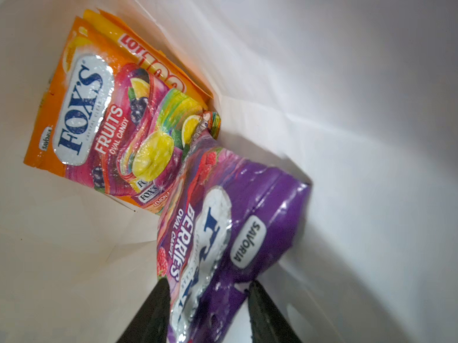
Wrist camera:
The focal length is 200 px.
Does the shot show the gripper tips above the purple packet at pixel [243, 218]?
No.
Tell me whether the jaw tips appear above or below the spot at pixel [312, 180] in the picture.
The jaw tips appear below the spot at pixel [312, 180] in the picture.
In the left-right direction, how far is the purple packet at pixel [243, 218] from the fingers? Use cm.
1.5 cm to the right or so.
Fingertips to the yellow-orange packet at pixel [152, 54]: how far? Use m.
0.168 m from the fingertips.
